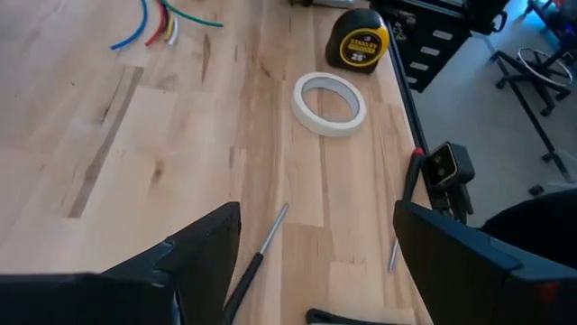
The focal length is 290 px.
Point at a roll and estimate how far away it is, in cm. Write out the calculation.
Location: (323, 80)
Opposite edges: (294, 94), (364, 117)
Span in pixels = √((364 - 294)² + (117 - 94)²) = 74 px
True span ≈ 9.5 cm
Distance from the camera = focal length × true span / span in pixels = 290 × 9.5 / 74 = 37.2 cm
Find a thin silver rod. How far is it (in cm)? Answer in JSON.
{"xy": [285, 207], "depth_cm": 30.1}
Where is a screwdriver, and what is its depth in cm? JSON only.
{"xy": [235, 301], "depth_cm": 23.8}
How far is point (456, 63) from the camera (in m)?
2.17
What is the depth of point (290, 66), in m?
0.42
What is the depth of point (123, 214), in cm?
25.7
